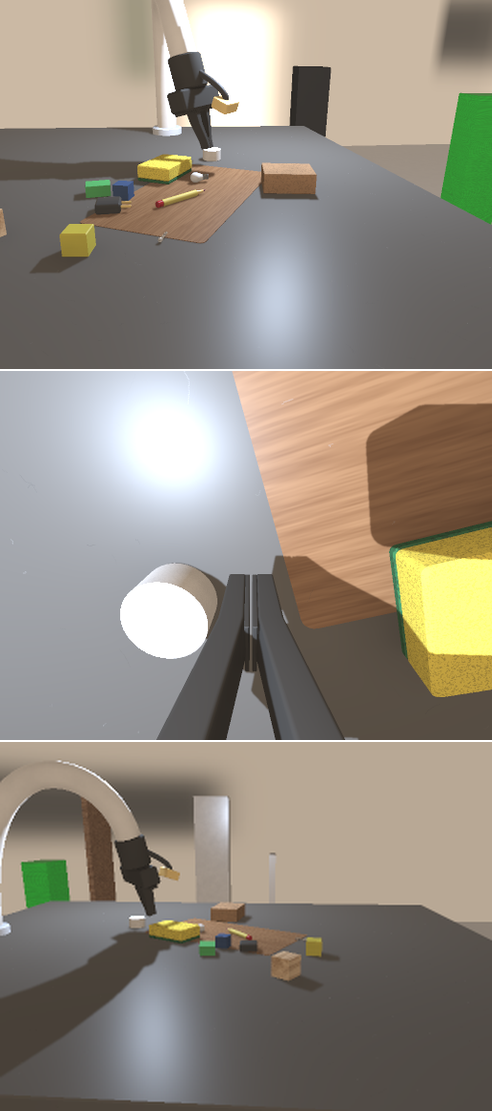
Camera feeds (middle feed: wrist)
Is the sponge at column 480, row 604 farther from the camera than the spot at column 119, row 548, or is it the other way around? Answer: The spot at column 119, row 548, by depth.
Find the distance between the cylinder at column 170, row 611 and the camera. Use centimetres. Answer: Depth: 12.2 centimetres.
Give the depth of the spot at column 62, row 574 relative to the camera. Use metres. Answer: Depth: 0.151 metres.
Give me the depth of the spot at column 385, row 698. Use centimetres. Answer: It's roughly 16.1 centimetres from the lens.
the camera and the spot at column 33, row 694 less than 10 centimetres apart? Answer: no
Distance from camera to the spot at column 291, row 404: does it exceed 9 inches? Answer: no
